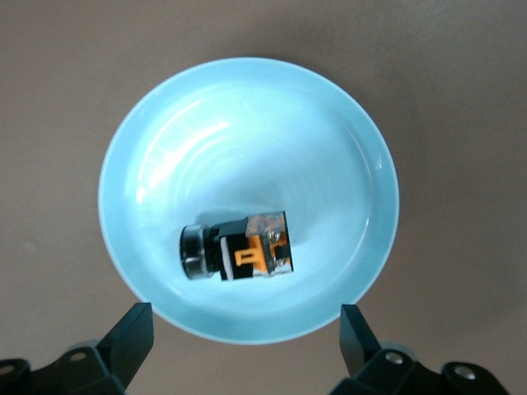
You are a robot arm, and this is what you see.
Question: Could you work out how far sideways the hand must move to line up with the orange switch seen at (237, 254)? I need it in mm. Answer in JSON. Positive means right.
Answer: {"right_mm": -6}

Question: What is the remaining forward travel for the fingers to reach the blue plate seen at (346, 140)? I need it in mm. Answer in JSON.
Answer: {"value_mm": 40}

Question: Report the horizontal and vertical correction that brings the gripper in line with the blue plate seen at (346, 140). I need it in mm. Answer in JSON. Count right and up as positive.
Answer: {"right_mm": 59, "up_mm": 96}

